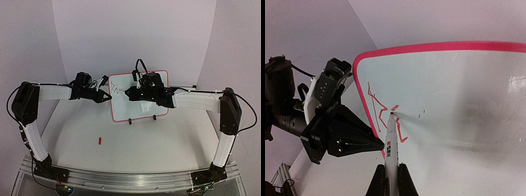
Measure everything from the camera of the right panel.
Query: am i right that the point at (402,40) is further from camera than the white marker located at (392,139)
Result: yes
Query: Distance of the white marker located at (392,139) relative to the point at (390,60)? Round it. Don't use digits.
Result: seven centimetres
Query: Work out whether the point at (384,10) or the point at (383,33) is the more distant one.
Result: the point at (383,33)
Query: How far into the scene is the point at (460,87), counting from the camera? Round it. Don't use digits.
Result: ten centimetres
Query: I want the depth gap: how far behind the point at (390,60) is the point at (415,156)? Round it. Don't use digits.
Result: five centimetres
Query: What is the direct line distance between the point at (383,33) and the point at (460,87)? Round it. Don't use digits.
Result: fifty-eight centimetres
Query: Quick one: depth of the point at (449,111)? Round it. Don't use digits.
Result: eleven centimetres
